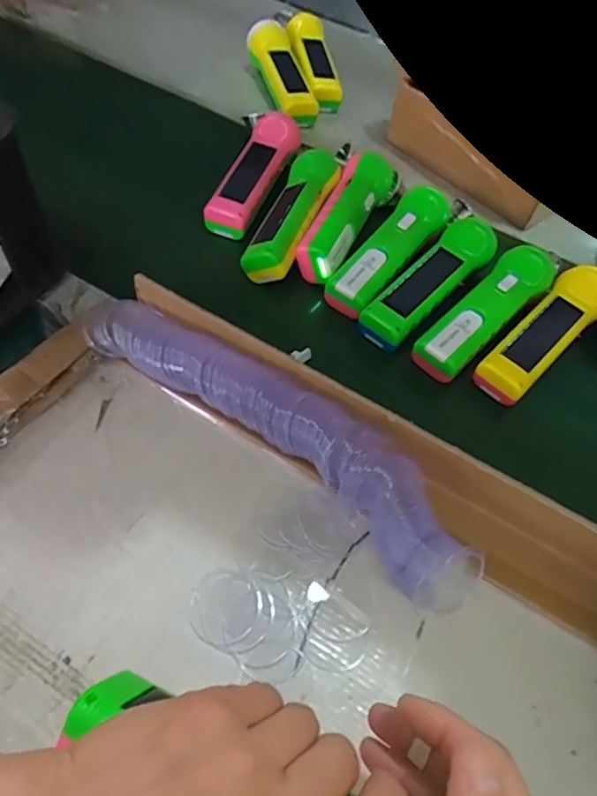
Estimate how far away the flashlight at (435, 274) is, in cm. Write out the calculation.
Edges: (487, 224), (370, 341)
Actual span ≈ 15.2 cm
Span in pixels = √((487 - 370)² + (341 - 224)²) = 165 px
Focal length ≈ 540 px
Depth = focal length · actual span / span in pixels = 540 · 15.2 / 165 = 49.7 cm
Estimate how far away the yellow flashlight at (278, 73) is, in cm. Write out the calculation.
Edges: (257, 21), (305, 127)
Actual span ≈ 14.6 cm
Span in pixels = √((305 - 257)² + (127 - 21)²) = 116 px
Depth = focal length · actual span / span in pixels = 540 · 14.6 / 116 = 68.0 cm
